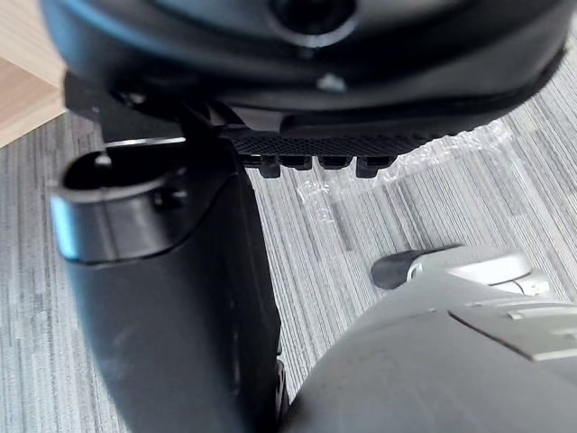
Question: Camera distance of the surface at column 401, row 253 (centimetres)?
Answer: 52.3 centimetres

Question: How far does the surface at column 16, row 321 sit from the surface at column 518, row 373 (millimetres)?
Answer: 1158 millimetres

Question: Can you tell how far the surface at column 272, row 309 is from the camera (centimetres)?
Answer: 7.0 centimetres

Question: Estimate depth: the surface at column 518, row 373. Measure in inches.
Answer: 2.4 inches

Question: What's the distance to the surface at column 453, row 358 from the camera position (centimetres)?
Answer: 6.8 centimetres

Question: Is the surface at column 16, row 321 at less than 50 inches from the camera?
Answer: yes

